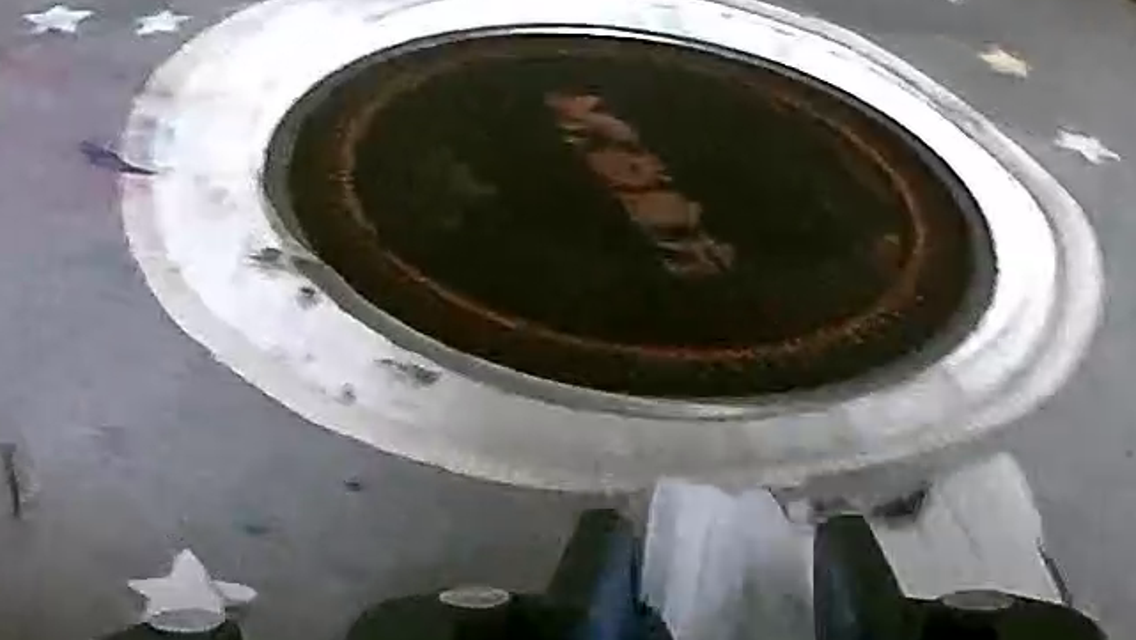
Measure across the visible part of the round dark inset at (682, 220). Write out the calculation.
Real size ≈ 23.1 cm
Opposite edges: (269, 169), (987, 258)
Size in the image = √((987 − 269)² + (258 − 169)²) = 723 px
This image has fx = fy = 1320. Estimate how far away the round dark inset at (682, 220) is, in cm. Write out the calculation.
Depth = focal length × real size ÷ size in the image = 1320 × 23.1 ÷ 723 = 42.2 cm
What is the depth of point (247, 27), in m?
0.473
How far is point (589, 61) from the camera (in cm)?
50.2
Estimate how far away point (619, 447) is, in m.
0.314
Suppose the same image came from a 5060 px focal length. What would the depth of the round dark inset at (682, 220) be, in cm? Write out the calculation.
Depth = focal length × real size ÷ size in the image = 5060 × 23.1 ÷ 723 = 161.7 cm
